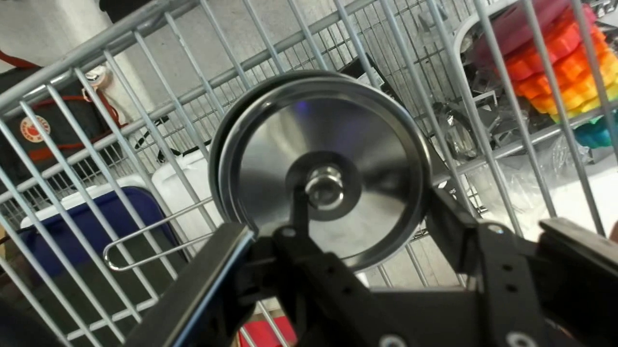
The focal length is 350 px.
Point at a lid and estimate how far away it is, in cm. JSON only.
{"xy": [325, 136], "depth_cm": 16.9}
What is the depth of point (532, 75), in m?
0.530
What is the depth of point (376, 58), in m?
0.764
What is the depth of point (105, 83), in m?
0.888
